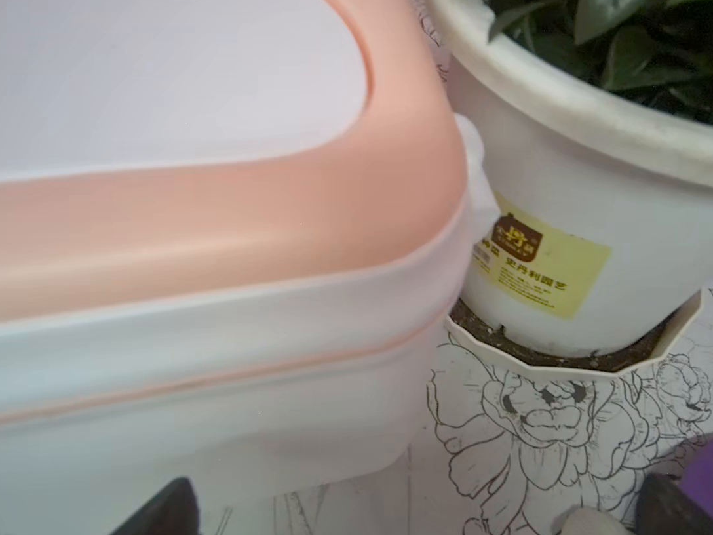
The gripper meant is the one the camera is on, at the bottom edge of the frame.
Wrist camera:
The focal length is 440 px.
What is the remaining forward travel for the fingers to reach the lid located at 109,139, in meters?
0.008 m
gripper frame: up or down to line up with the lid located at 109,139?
up
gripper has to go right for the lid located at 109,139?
no
